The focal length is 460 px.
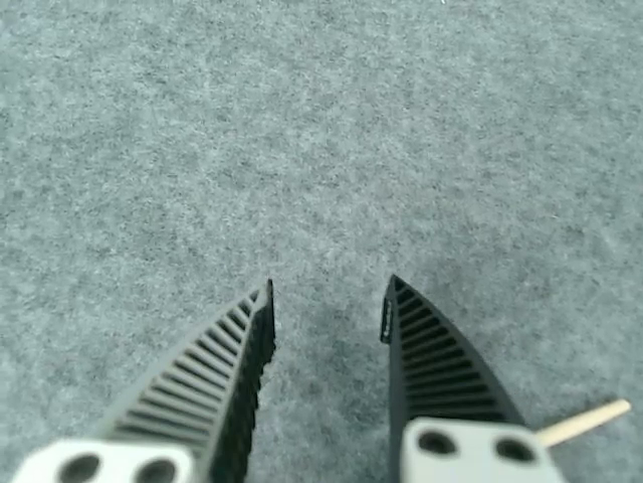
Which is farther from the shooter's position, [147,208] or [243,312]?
[147,208]

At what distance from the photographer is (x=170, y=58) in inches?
7.65

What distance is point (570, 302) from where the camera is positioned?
17.1 cm

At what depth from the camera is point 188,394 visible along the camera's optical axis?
0.287 ft

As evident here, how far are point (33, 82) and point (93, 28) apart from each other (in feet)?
0.113

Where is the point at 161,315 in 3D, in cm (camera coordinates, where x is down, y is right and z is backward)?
(2.8, -5.4, -16.2)

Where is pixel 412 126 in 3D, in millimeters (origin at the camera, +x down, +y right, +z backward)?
(-48, 44, -202)

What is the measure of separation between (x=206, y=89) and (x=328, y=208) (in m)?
0.073

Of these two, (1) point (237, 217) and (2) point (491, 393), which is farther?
(1) point (237, 217)

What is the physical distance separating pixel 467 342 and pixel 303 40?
159 millimetres

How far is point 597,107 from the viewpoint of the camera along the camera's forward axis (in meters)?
0.215

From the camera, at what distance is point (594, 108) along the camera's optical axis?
21.5 centimetres

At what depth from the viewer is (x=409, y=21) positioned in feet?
0.712

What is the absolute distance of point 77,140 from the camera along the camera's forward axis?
178mm

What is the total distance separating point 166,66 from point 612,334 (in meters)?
0.202

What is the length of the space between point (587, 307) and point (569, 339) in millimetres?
16

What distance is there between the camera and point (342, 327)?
168mm

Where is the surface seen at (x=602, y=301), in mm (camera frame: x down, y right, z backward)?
(24, 108, -170)

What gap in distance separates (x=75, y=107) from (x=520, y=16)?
0.685ft

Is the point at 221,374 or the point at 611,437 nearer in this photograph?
the point at 221,374

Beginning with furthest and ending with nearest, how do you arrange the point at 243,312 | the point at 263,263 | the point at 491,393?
the point at 263,263
the point at 243,312
the point at 491,393

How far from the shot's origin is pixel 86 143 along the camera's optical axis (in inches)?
6.99

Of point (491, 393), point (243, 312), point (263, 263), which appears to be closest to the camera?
point (491, 393)
